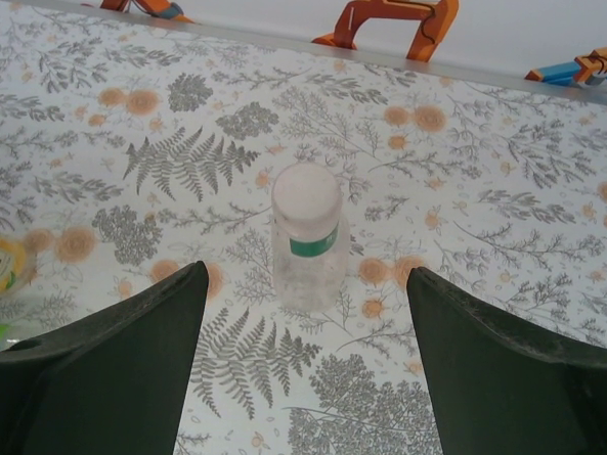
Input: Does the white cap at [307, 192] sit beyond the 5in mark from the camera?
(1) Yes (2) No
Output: 1
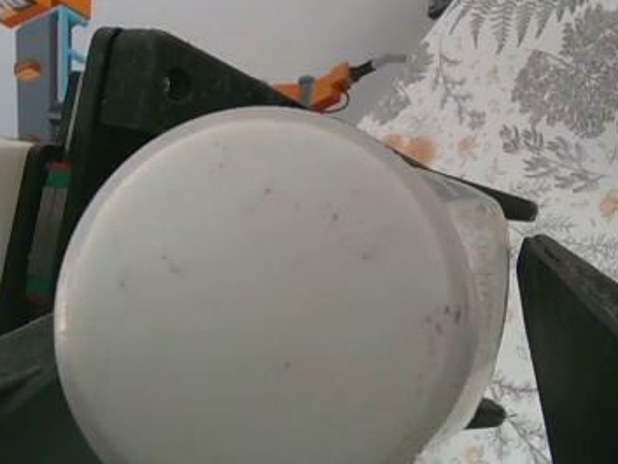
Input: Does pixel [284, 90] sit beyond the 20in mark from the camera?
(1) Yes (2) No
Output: 1
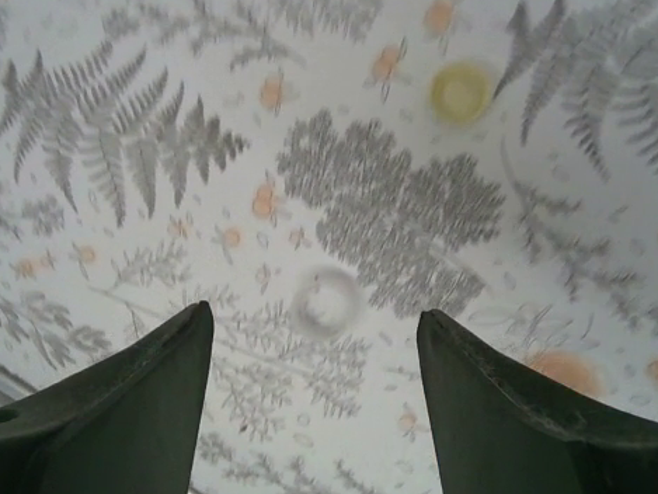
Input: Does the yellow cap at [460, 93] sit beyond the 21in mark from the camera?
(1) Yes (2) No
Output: 2
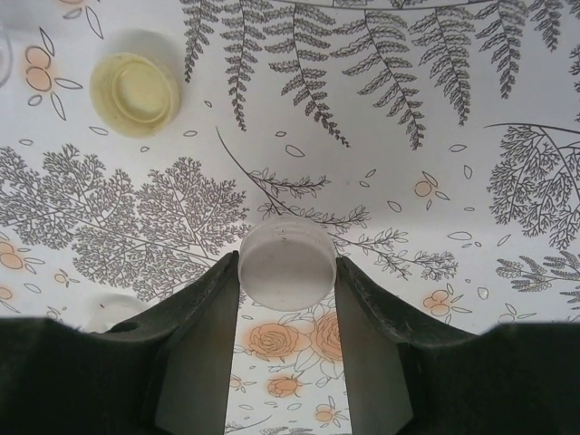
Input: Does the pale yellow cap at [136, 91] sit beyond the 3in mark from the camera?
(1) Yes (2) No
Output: 1
